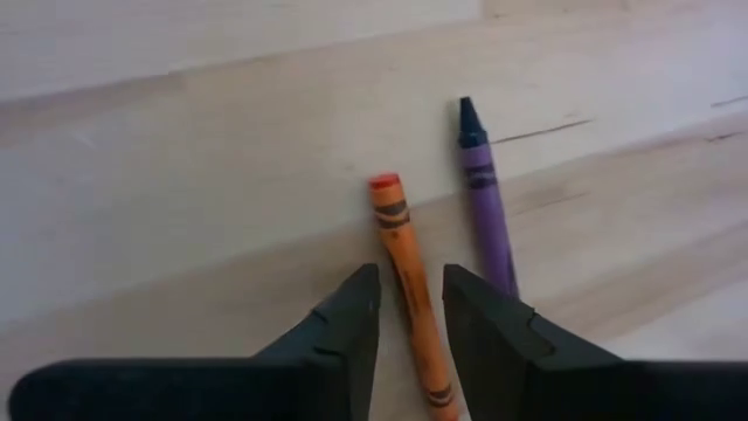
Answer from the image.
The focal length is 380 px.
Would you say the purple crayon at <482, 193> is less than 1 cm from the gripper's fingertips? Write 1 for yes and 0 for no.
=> 0
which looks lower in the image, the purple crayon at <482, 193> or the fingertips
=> the fingertips
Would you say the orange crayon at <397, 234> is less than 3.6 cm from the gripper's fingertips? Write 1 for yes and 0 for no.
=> 1
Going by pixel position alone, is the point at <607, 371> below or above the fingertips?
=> below
